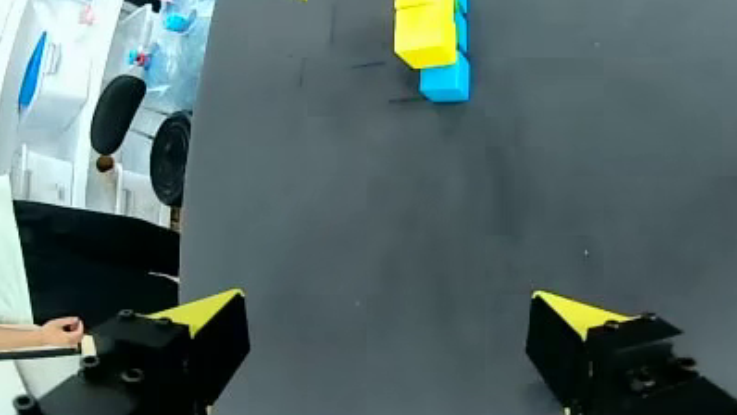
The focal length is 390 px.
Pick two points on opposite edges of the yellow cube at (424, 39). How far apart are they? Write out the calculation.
Actual size ≈ 4.0 cm
Edges: (421, 5), (428, 68)
Size in the image = √((428 − 421)² + (68 − 5)²) = 63 px
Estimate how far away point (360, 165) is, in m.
0.33
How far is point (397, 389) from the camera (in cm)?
28.5
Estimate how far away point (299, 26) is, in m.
0.40
